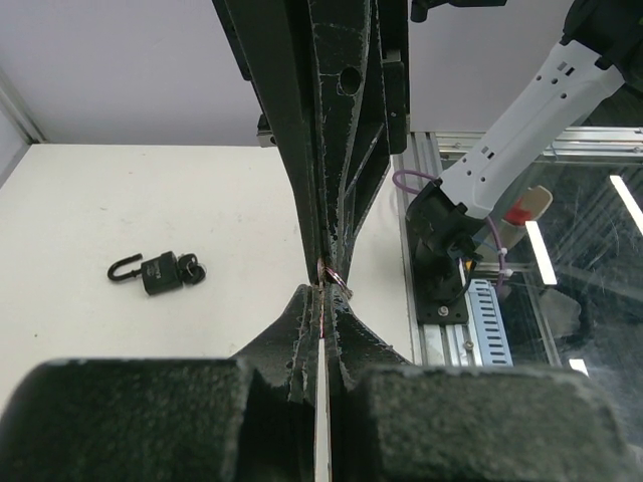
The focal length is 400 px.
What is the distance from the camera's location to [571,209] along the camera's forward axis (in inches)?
25.90

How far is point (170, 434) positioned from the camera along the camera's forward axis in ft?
0.099

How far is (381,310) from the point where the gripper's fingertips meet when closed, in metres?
0.416

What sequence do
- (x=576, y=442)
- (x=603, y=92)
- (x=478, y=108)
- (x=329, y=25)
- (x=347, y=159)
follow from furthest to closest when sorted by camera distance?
(x=478, y=108) → (x=603, y=92) → (x=347, y=159) → (x=329, y=25) → (x=576, y=442)

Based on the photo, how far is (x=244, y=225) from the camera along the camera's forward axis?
2.096 ft

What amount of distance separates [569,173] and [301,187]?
73.3 centimetres

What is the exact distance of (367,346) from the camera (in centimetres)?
8.6

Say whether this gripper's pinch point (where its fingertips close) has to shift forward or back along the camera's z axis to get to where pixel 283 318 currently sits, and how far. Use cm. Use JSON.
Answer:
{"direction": "back", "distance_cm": 4.4}

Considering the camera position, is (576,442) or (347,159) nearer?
(576,442)

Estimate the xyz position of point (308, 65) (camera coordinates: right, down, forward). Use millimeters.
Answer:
(-4, -58, 126)

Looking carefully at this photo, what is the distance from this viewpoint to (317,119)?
13.6 cm

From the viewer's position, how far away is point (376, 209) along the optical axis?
25.97 inches

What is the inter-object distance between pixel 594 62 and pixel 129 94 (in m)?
0.718

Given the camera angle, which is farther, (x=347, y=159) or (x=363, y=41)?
(x=347, y=159)

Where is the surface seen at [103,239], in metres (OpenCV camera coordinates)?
(-0.348, -0.009, 0.624)

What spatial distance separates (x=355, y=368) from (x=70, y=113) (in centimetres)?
89.3

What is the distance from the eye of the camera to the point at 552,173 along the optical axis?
27.96 inches

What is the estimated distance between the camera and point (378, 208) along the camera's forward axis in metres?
0.661

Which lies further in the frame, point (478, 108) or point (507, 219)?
point (478, 108)

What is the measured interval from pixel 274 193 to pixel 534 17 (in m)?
0.492

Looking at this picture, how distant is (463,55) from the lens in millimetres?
651

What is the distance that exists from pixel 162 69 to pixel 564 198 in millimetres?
732

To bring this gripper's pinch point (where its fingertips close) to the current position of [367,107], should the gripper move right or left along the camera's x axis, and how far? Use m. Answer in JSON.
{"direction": "right", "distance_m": 0.019}

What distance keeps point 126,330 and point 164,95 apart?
43.7 cm

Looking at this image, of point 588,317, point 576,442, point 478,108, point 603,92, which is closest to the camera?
point 576,442

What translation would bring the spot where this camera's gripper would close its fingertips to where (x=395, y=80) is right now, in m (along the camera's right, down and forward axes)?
(0.031, -0.087, 0.015)

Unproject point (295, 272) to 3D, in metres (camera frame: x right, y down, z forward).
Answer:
(-0.039, 0.041, 0.587)
